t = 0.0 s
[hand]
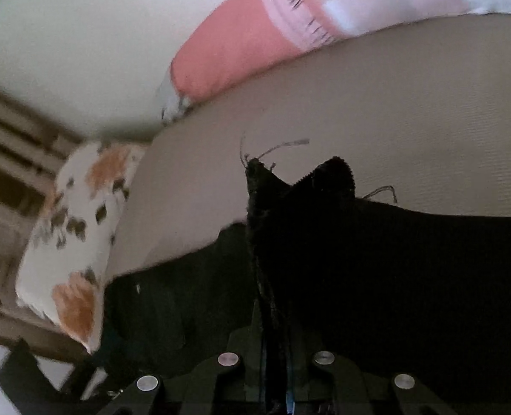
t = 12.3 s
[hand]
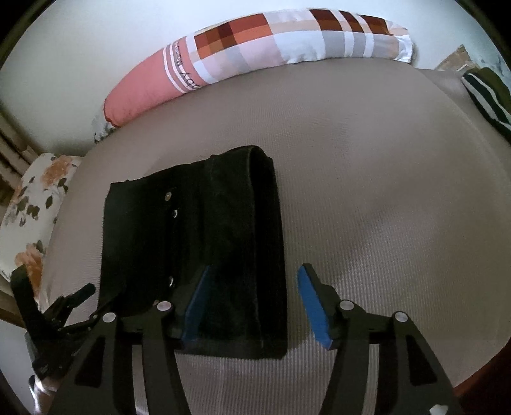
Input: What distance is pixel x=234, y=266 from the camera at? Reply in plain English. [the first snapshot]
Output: 25.5 cm.
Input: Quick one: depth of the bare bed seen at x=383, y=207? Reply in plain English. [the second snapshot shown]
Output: Looks like 15.8 cm.
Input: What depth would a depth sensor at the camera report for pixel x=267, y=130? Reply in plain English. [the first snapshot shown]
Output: 34.5 cm.
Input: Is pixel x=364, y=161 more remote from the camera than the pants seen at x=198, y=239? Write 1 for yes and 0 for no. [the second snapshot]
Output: 1
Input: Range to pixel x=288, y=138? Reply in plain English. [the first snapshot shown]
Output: The depth is 30.7 cm.
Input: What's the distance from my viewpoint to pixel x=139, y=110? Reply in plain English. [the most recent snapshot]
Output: About 45.0 cm.
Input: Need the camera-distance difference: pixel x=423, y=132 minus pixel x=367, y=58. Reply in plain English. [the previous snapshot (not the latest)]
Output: -8.9 cm, approximately.
